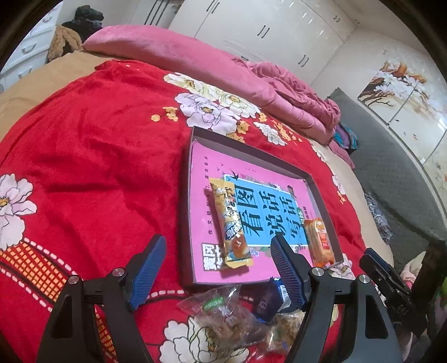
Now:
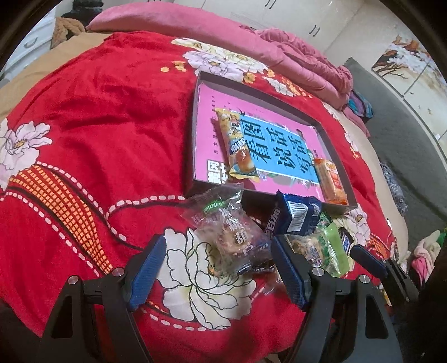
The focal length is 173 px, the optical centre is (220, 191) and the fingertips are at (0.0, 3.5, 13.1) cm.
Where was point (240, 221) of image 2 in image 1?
[238, 315]
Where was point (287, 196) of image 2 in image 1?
[279, 281]
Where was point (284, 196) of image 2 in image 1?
[277, 282]
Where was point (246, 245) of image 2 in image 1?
[243, 333]
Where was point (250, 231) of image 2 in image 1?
[246, 323]
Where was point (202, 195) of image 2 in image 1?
[201, 294]
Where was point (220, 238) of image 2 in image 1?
[219, 328]
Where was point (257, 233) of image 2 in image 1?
[252, 321]
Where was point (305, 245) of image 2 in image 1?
[293, 321]
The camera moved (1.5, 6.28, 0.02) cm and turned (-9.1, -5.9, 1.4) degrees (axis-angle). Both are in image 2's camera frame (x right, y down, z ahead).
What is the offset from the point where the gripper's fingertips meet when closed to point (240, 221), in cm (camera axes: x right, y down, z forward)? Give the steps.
In image 1: (238, 315)
Lens distortion: too large to triangulate
Depth by eye ≈ 13.0 cm
Right of the camera = (x − centre x) × depth ÷ focal length = (240 − 220) × 13.0 ÷ 173 = 1.5 cm
Down from the camera = (y − centre y) × depth ÷ focal length = (221 − 191) × 13.0 ÷ 173 = 2.3 cm
From the fingertips = (right, down, depth) − fingertips = (1.5, 2.3, 13.0) − (0.0, 3.5, 13.1) = (1.5, -1.2, -0.1) cm
Between the fingers? maybe
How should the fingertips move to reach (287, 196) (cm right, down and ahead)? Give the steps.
In image 1: (279, 281)
Lens distortion: too large to triangulate
Depth by eye ≈ 16.1 cm
Right of the camera ≈ 6.6 cm
Down from the camera ≈ 0.5 cm
From the fingertips = (right, down, depth) − fingertips = (6.6, 0.5, 16.1) − (0.0, 3.5, 13.1) = (6.6, -3.0, 3.0) cm
Between the fingers? no
